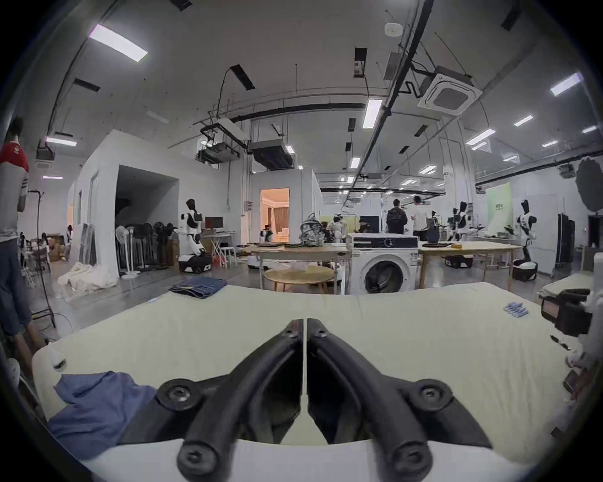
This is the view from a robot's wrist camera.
the point at (163, 218) z distance from camera (m)	4.26
distance to the point at (248, 292) minus distance to the point at (263, 315) (m)	0.27
distance between the point at (414, 343) and the point at (306, 192) (m)	6.41
the point at (219, 137) distance to camera (m)	4.99
the point at (306, 192) range from camera (m)	6.48
the point at (266, 250) observed depth (m)	1.60
estimated depth of the point at (414, 343) (m)	0.44
